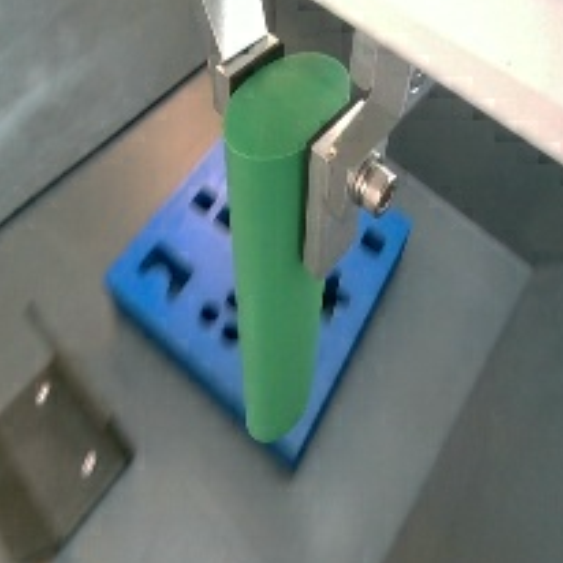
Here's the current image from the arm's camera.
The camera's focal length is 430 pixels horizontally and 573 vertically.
### If I'm looking through this camera, how far away is the surface at (91, 476) (centimetres)?
around 37.3 centimetres

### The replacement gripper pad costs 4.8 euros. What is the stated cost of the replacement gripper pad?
The replacement gripper pad costs 4.8 euros.

### How much deeper does the surface at (127, 348) sit in the image than the surface at (80, 485) (centimetres)?
around 6.7 centimetres

### Is the surface at (45, 258) in front of the dark L-shaped fixture at (42, 457), as seen from the camera?
no

### how far the dark L-shaped fixture at (42, 457) from the thick square blue board at (179, 288)
I need it in centimetres.
around 17.4 centimetres

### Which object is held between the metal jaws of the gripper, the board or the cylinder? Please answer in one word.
Cylinder

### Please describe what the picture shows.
The picture shows a metal gripper holding a long green cylinder above a blue board with variously shaped holes, which rests on a grey surface.

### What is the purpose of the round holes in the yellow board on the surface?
The board on the surface is blue rather than yellow, and the purpose of its holes cannot be determined from the photo.

